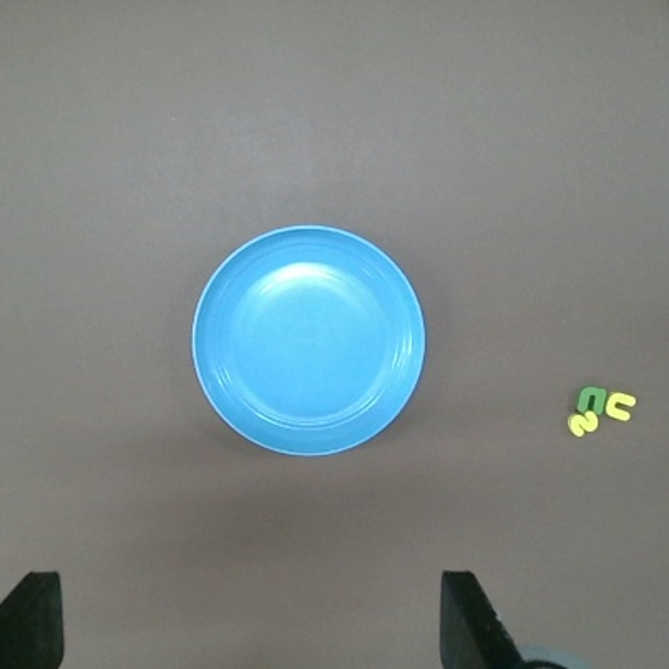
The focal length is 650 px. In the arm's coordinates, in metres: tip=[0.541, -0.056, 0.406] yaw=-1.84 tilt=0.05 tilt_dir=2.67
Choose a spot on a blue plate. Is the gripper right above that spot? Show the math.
Blue plate: at (309, 327)
Spot straight below the gripper: (287, 351)
Offset right in the image ≈ 0.020 m
Offset up in the image ≈ 0.020 m
Image right, in the arm's axes = (cos(yaw), sin(yaw)) = (cos(-1.84), sin(-1.84)) = (-0.266, -0.964)
Image up, in the arm's axes = (-sin(yaw), cos(yaw)) = (0.964, -0.266)
Move = offset right × image right + offset up × image up = 0.020 × (-0.266, -0.964) + 0.020 × (0.964, -0.266) = (0.014, -0.025) m
Target = tip + move = (0.541, -0.056) + (0.014, -0.025) = (0.555, -0.081) m
Distance to move = √(0.014² + (-0.025)²) = 0.029 m
Lined up (within 0.02 m)? 0.029 ≥ 0.02, so no
